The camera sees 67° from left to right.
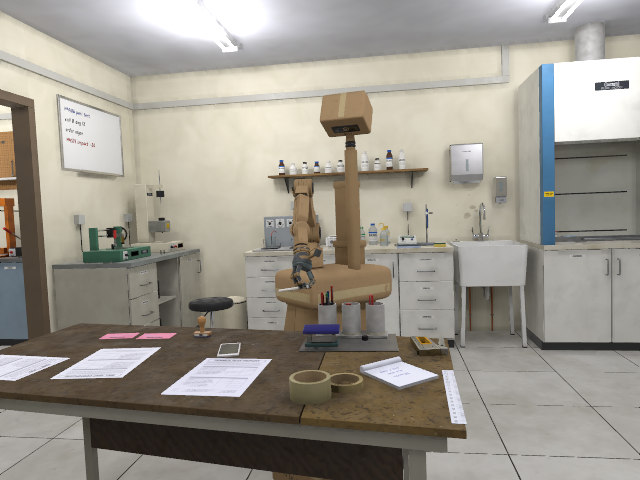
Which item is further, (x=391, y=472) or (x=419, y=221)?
(x=419, y=221)

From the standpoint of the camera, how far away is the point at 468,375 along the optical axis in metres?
3.383

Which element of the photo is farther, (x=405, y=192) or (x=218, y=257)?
(x=218, y=257)

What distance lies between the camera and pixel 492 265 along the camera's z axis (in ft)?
12.960

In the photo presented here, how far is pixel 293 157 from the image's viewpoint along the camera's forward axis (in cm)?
472.7

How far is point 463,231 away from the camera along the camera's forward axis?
4.538 m

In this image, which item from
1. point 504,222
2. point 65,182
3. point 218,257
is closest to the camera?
point 65,182

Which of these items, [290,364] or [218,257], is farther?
[218,257]

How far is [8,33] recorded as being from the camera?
334.7 centimetres

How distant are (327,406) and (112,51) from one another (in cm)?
408.3

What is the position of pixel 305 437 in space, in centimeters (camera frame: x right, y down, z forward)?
(-3.2, 44.0, 106.9)

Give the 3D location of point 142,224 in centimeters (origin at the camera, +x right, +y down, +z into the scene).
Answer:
(-171.5, -15.0, 464.0)

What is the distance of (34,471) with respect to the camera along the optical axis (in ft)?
7.557

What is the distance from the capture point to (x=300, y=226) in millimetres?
1706

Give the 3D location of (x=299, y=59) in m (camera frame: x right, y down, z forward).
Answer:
(-0.195, -1.715, 4.563)

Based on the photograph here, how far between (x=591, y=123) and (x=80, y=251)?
423.3 centimetres

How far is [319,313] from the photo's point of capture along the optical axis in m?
1.676

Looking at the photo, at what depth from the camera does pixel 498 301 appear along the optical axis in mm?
4533

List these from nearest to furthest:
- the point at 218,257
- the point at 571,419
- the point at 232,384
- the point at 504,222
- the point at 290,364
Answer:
the point at 232,384
the point at 290,364
the point at 571,419
the point at 504,222
the point at 218,257

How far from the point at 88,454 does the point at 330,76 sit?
3755mm

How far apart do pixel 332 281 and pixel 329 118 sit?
0.632 metres

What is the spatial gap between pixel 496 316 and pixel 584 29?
257.0 centimetres

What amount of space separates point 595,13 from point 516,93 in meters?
0.860
